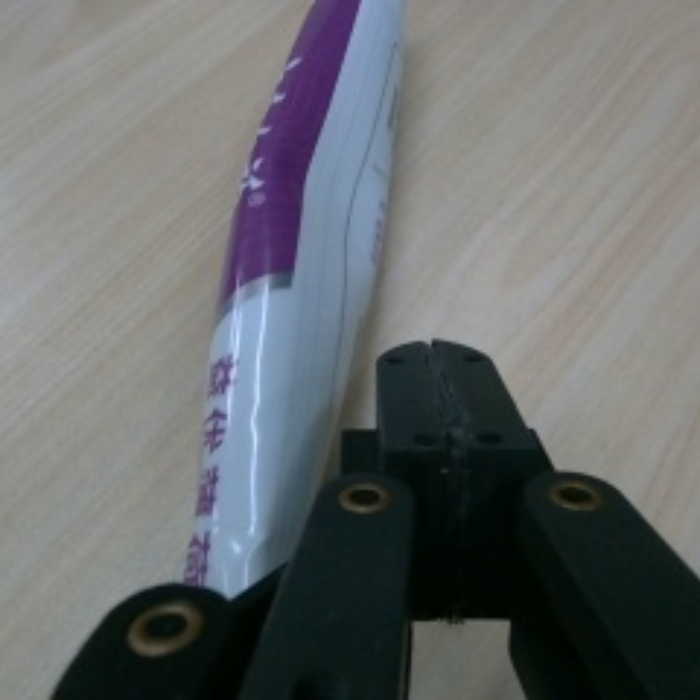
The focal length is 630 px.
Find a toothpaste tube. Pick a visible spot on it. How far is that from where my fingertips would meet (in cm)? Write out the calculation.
Where the fingertips would meet: pixel (436, 386), depth ≈ 11.2 cm
Toothpaste tube: pixel (313, 196), depth ≈ 13.6 cm
Forward = object depth - fingertip depth = 13.6 - 11.2 = 2.4 cm
Right of the fingertips ≈ -2.4 cm
Down from the fingertips ≈ -3.9 cm
Total distance = √(forward² + right² + down²) = √(2.4² + (-2.4)² + (-3.9)²) = 5.2 cm
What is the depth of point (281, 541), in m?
0.098
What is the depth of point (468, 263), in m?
0.155
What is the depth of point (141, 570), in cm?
12.2
